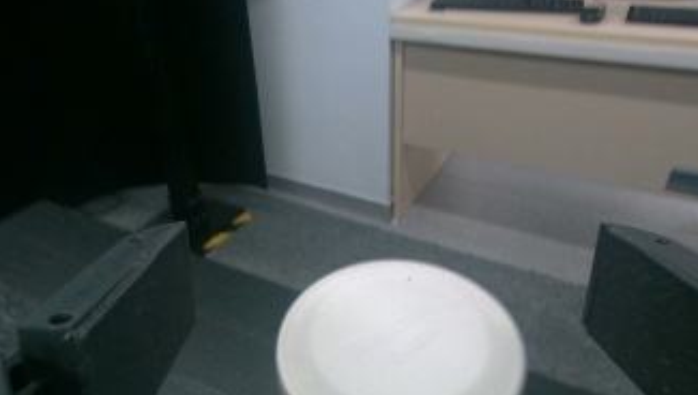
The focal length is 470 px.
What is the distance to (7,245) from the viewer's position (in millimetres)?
413

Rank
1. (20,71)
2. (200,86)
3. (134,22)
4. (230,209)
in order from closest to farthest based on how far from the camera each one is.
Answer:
(20,71)
(134,22)
(200,86)
(230,209)

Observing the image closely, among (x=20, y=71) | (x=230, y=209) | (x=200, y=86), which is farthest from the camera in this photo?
(x=230, y=209)

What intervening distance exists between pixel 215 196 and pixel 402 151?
82.3cm

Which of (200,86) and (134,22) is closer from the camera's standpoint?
(134,22)

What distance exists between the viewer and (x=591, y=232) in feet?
5.995

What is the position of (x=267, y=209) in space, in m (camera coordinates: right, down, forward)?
(-0.340, 0.050, 1.948)

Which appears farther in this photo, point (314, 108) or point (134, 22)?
point (314, 108)

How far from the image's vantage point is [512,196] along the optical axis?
6.836 feet

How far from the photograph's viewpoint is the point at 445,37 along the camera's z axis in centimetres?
148.7

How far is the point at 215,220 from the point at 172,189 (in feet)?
0.699

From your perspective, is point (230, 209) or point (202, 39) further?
point (230, 209)

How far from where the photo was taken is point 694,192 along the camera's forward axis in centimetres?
133.5

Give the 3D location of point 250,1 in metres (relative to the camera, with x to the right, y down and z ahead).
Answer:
(-0.371, -0.737, 1.773)

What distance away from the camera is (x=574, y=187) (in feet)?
7.006

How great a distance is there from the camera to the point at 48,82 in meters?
1.364

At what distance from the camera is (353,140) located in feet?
6.056

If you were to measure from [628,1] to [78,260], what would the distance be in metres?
1.797

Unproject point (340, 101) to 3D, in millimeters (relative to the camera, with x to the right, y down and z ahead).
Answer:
(-33, -361, 1788)

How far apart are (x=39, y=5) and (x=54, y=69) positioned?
0.173 metres

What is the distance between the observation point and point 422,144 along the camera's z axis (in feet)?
5.680

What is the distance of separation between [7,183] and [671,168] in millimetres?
1895

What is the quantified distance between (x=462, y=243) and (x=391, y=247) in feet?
0.962
